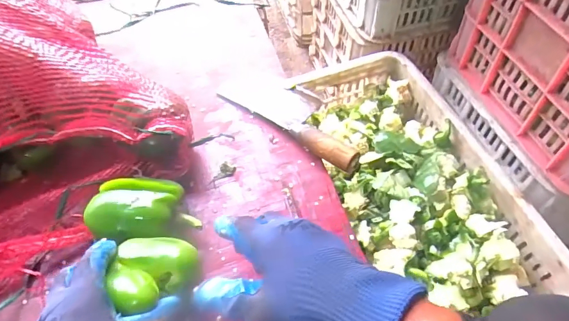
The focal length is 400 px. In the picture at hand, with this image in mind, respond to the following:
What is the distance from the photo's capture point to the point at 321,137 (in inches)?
19.79

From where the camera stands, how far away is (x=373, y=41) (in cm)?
74.0

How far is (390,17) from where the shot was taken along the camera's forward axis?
0.702 metres

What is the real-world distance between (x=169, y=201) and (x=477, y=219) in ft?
1.367

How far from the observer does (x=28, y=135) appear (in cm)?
45.4

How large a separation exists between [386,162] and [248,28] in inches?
12.99

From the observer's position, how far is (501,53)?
585 mm

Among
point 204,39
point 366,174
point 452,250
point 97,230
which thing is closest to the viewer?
point 97,230

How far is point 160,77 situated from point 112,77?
0.608 ft

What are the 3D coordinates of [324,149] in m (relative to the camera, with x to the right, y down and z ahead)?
(0.050, -0.013, 0.499)

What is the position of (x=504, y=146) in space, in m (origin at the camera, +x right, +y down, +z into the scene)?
(0.347, -0.022, 0.625)

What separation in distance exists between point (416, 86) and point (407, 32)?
11.8 cm

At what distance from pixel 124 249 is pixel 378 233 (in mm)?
346

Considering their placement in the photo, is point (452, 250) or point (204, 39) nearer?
point (452, 250)

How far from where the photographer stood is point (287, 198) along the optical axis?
49.0cm

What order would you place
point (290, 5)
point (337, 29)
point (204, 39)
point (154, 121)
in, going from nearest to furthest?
point (154, 121)
point (204, 39)
point (337, 29)
point (290, 5)

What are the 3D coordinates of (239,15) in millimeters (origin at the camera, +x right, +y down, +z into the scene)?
(-80, -261, 712)

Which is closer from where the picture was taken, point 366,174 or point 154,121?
point 154,121

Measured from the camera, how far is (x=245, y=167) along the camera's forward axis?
0.519 metres

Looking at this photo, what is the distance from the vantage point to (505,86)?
23.22 inches

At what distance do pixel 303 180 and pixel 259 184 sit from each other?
0.056m

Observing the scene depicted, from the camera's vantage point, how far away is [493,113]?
2.045ft

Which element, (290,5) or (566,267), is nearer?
(566,267)
